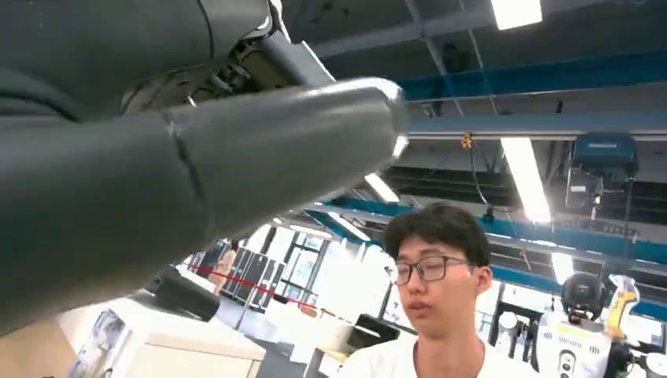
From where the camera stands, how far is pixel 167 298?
0.525 m
